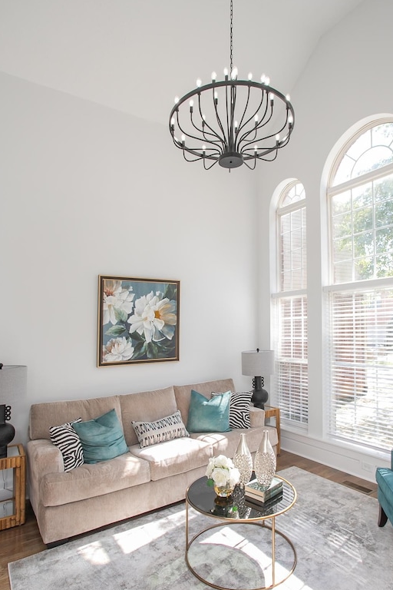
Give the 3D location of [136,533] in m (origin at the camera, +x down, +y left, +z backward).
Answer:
(1.90, 0.48, -2.93)

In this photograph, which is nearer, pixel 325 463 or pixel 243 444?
pixel 243 444

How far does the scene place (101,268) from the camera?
419 cm

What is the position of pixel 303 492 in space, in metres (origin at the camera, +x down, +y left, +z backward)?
(1.94, -1.05, -3.57)

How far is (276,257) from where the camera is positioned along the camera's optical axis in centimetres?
539

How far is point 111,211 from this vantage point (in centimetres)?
432

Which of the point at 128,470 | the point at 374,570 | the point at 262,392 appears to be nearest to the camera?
the point at 374,570

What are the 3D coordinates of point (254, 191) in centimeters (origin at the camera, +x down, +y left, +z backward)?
(-152, -86, -559)

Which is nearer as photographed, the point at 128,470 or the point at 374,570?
the point at 374,570

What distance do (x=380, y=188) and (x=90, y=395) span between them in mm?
3831

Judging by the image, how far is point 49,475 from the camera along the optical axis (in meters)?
2.90

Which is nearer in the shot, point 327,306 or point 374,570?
point 374,570

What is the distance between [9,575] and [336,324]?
3.80 m

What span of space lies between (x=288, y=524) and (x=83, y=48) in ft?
15.9

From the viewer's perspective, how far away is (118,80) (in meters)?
4.25

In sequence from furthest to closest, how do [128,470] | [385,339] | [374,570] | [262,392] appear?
1. [262,392]
2. [385,339]
3. [128,470]
4. [374,570]

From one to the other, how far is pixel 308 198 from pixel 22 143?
325 cm

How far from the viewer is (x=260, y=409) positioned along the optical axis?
14.9ft

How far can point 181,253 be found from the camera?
4.80 metres

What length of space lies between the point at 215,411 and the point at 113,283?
1823mm

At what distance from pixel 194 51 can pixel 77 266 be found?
2715mm

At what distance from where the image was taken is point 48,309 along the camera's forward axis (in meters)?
3.85

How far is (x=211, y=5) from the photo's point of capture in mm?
3986
